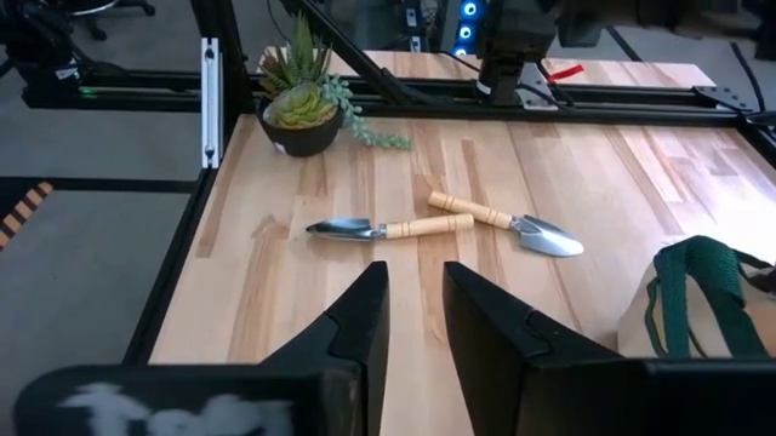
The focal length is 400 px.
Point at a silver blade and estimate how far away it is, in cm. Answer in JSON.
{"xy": [546, 240], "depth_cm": 41.7}
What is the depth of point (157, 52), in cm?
220.3
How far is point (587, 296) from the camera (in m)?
0.384
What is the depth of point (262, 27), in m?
2.198
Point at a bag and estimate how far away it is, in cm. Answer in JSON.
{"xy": [701, 310], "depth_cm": 23.5}
